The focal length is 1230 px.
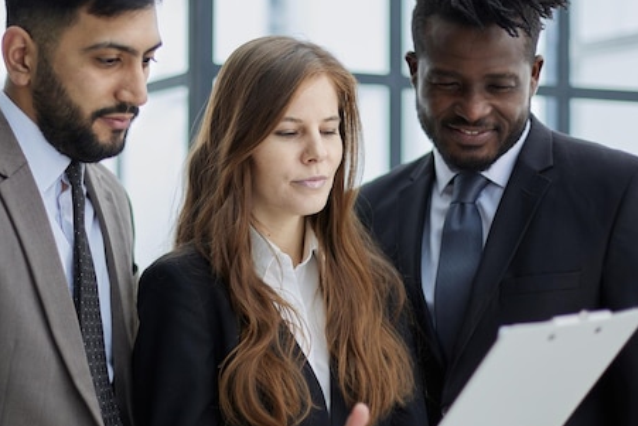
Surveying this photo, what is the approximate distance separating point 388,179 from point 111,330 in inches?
34.3

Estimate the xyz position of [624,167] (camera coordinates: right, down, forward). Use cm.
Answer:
(60, -9, 246)

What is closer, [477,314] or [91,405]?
[91,405]

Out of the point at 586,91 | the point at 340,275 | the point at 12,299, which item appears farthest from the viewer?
the point at 586,91

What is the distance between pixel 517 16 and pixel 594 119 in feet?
8.85

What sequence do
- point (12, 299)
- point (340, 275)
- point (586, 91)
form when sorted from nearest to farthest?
point (12, 299)
point (340, 275)
point (586, 91)

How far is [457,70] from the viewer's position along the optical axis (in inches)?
98.3

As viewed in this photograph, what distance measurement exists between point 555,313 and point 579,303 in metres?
0.05

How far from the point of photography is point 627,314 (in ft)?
5.79

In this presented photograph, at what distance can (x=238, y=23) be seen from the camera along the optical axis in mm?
4265

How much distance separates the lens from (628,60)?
5.32 metres

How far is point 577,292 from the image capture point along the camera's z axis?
2399 mm

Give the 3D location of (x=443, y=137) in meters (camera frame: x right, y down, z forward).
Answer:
(0.26, -0.15, 2.54)

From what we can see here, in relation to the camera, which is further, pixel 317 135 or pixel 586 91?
pixel 586 91

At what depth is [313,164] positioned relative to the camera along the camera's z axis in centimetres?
222

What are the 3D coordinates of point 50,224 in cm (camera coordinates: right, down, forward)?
(-46, 2, 208)

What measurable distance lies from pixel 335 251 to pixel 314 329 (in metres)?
0.17

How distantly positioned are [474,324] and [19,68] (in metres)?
0.99

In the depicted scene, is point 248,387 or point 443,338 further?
point 443,338

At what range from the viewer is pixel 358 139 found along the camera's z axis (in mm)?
2380

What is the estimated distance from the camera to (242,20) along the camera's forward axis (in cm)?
428

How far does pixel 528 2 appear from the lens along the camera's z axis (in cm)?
256

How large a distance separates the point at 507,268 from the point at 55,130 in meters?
0.92
